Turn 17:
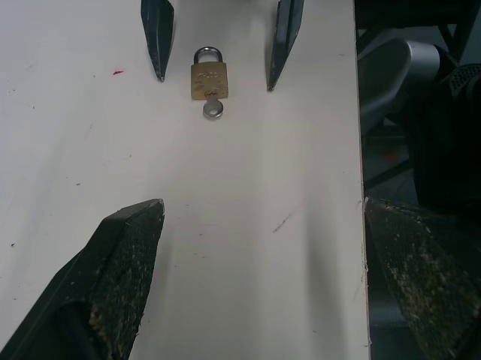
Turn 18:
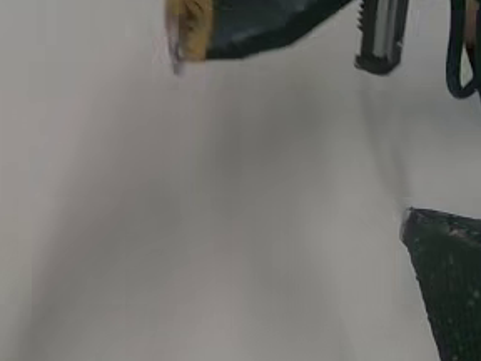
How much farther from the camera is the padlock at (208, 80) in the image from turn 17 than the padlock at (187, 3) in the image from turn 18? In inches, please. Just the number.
1.4

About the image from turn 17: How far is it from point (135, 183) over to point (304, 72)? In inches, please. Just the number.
5.1

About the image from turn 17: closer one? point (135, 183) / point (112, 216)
point (112, 216)

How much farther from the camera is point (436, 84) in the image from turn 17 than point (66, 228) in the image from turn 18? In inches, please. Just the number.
2.4

